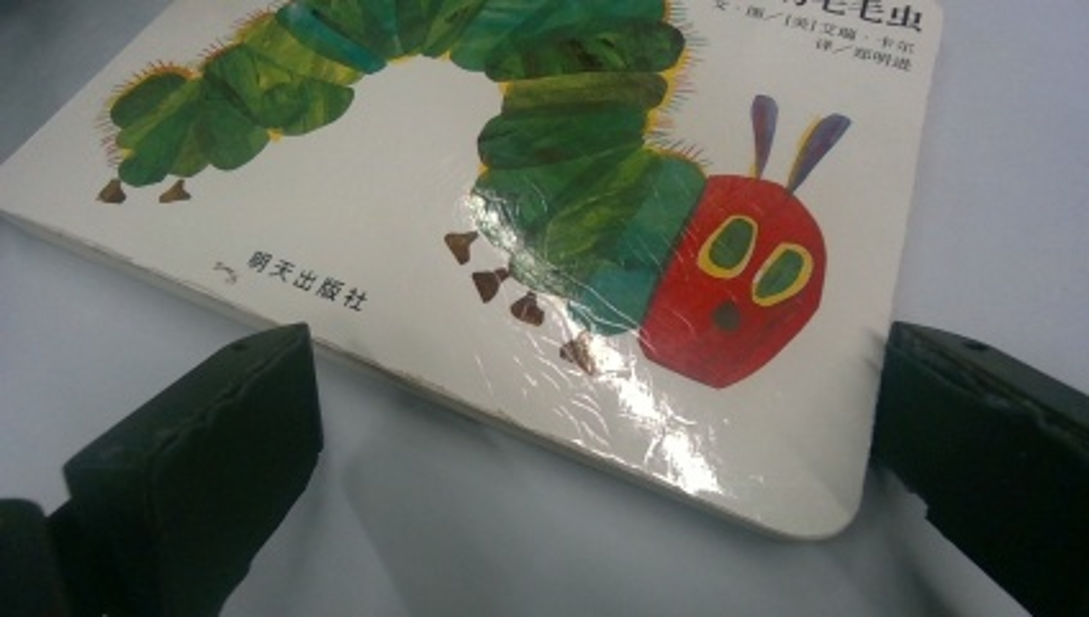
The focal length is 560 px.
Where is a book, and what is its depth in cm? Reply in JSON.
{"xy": [717, 425], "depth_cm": 8.1}
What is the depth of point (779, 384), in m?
0.083
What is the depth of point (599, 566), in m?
0.091
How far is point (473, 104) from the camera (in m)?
0.110
